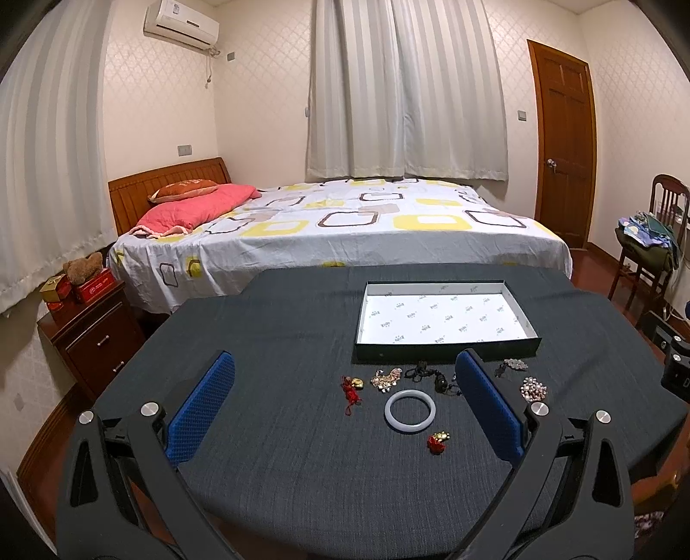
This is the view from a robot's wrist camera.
The camera is separated from the empty box at (446, 317) by 0.502 meters.
From where the picture was taken, the spot at (275, 492) is about 0.224 meters away.
By my estimate, the spot at (175, 140) is 1.556 meters from the camera.
Relative to the camera, the spot at (130, 378) sits at a depth of 0.374 meters.
